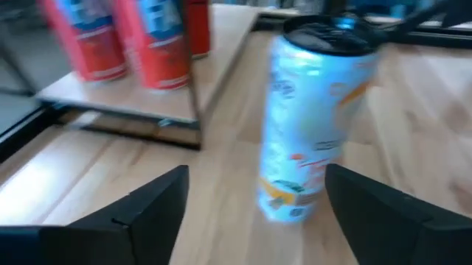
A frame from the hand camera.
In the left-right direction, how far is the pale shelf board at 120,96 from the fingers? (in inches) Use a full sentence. Relative to the jaws, the side-to-side position of the pale shelf board at 120,96 is 5.7 inches to the left.
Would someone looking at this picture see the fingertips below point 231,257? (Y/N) N.
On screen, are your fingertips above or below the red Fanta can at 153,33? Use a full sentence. The fingertips appear below the red Fanta can at 153,33 in the picture.
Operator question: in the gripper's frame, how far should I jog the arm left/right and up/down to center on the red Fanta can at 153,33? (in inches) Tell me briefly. It's 3.6 inches to the left and 2.7 inches up.
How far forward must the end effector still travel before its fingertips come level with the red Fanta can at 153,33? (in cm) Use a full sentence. The along-axis distance from the fingertips to the red Fanta can at 153,33 works out to 15.2 centimetres.
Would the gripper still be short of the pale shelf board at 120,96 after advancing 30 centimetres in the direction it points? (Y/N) N
